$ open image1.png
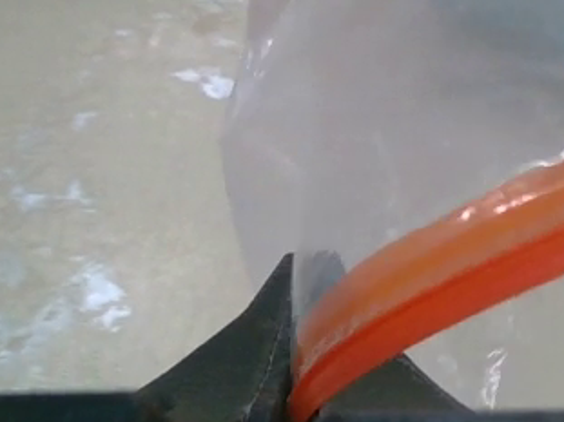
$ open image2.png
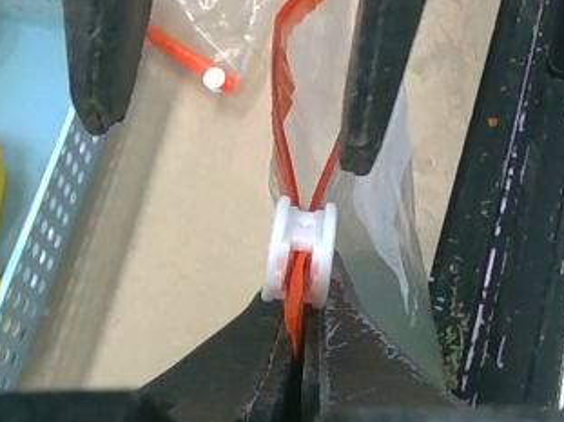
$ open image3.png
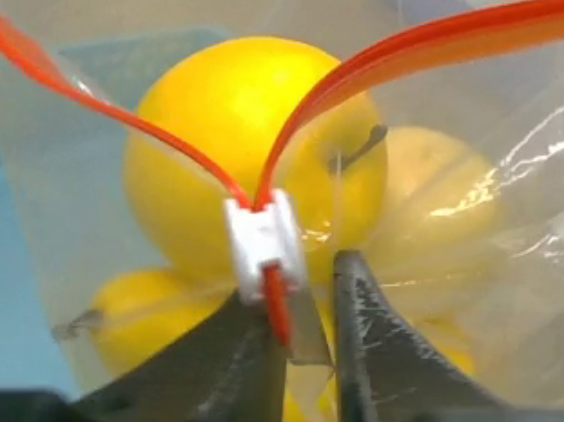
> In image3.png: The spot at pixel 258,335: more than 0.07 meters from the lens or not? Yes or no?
yes
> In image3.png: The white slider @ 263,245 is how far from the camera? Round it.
The camera is 0.12 meters from the white slider @ 263,245.
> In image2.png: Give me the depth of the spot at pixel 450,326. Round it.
That's 0.46 meters.
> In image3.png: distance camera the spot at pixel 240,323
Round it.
Estimated at 0.10 meters.
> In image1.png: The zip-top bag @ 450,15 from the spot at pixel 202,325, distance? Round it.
Just about 0.21 meters.
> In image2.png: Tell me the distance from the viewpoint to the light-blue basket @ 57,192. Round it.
It's 0.43 meters away.
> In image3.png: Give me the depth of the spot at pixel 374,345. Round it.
I'd say 0.09 meters.
